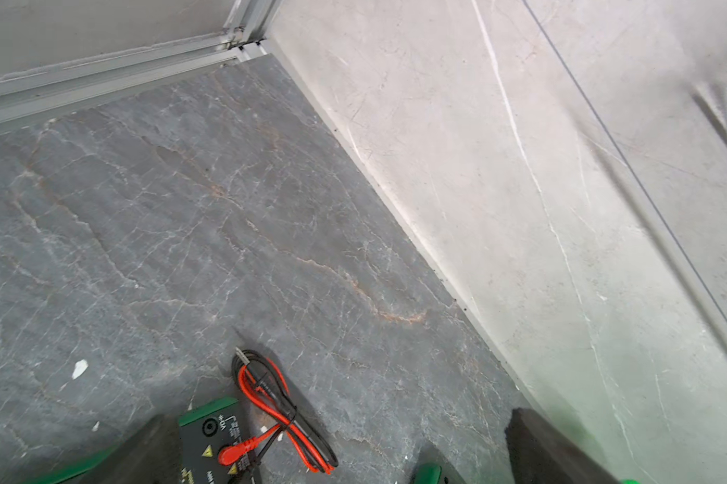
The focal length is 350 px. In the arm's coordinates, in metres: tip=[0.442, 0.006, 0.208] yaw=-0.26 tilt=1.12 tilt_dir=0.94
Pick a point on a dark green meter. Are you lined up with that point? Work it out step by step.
Dark green meter: pixel (218, 469)
Spot straight below the gripper: (169, 446)
Error right in the image ~ 0.026 m
Error up in the image ~ -0.011 m
Image right, in the arm's axes = (cos(yaw), sin(yaw)) = (cos(-0.26), sin(-0.26)) = (0.966, -0.257)
Image up, in the arm's axes = (-sin(yaw), cos(yaw)) = (0.257, 0.966)
Move = error right * image right + error up * image up = 0.026 * (0.966, -0.257) + (-0.011) * (0.257, 0.966) = (0.022, -0.017) m
New position = tip + move = (0.442, 0.006) + (0.022, -0.017) = (0.464, -0.011) m
Distance to move = sqrt(0.022**2 + (-0.017)**2) = 0.028 m
Lined up (within 0.02 m)? 0.028 >= 0.02, so no
